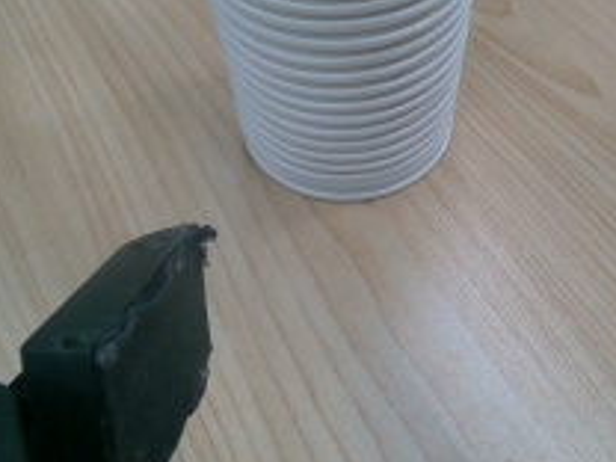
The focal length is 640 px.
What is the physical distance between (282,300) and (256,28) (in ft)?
0.256

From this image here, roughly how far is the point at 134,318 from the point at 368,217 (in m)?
0.134

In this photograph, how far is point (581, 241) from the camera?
0.193 metres

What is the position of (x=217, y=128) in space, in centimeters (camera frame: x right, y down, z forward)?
(-3.1, -3.6, 22.9)

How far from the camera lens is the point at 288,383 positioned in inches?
7.03

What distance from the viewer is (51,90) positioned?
0.803 ft

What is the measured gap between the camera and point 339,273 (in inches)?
7.66

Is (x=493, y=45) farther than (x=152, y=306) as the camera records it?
Yes

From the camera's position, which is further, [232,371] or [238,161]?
[238,161]

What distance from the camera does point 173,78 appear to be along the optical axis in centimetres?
24.3

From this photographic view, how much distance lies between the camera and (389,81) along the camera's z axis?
0.166 meters

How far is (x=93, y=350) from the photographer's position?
69mm

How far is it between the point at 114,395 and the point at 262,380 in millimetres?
112

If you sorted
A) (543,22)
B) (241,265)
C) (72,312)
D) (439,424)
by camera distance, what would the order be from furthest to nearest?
(543,22)
(241,265)
(439,424)
(72,312)

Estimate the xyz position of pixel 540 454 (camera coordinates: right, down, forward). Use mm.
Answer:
(61, 58, 162)

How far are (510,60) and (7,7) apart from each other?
20.1 cm

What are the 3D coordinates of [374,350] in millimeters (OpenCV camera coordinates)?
(19, 34, 181)

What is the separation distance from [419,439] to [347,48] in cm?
10.1

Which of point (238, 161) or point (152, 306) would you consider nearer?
point (152, 306)

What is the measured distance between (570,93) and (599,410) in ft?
0.377

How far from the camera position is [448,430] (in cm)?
16.7

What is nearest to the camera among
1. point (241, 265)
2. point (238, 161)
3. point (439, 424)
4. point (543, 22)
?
point (439, 424)

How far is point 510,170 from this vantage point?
0.209 metres
